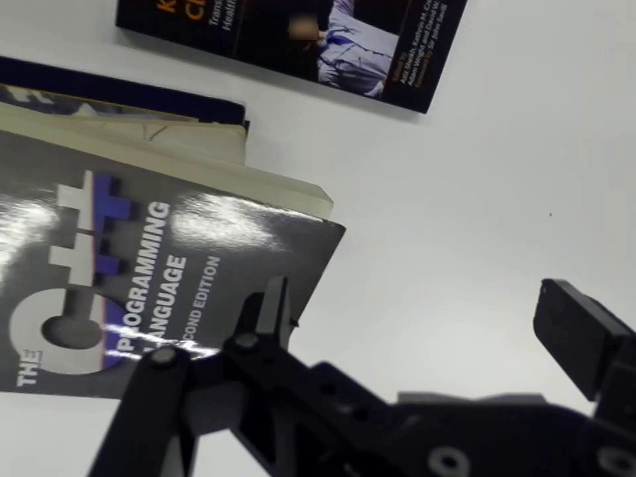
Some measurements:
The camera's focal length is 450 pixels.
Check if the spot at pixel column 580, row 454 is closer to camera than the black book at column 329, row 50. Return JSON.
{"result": true}
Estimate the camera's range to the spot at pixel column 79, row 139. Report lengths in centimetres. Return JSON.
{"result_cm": 21.3}
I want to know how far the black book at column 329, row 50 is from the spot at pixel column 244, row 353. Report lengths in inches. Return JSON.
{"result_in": 10.5}
